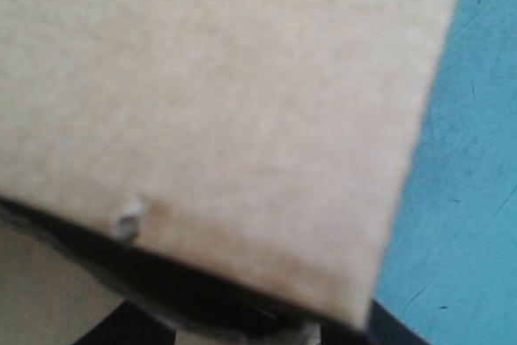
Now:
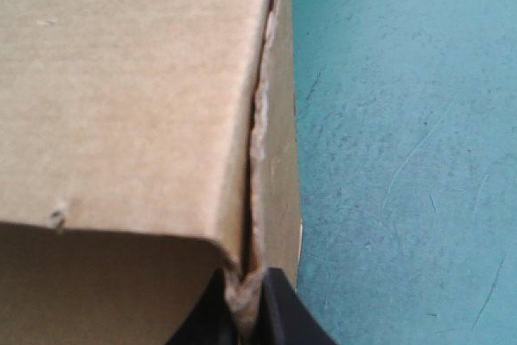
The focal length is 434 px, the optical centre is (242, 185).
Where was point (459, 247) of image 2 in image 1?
[494, 136]
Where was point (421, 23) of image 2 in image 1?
out of view
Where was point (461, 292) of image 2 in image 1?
[488, 181]
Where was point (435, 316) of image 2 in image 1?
[458, 202]
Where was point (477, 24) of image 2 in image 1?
out of view
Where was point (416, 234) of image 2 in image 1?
[450, 120]
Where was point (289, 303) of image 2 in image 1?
on the gripper
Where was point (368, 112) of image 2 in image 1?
out of view
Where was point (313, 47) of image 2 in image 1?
out of view
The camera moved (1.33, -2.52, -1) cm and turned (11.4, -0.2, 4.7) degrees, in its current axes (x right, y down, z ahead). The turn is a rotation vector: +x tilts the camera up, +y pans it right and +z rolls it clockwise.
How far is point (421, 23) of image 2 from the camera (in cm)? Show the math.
In image 1: out of view, so can't triangulate
Estimated depth ~ 31.5 cm
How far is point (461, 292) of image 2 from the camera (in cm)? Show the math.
In image 1: (488, 181)
Lens distortion: small
Corrected for the turn = (488, 181) rotated by (-11.4, 0.2, -4.7) degrees = (496, 248)
Disparity in y = 248 - 292 = -44 px
Pixels from centre = 248 - 185 = 63 px
Depth = (focal length * move down - pixels from centre * move ahead) / disparity = (434 * (-2.52) - 63 * (-1)) / (-44) = (-1093.68 - (-63)) / (-44) = -1030.68 / (-44) = 23.4 cm
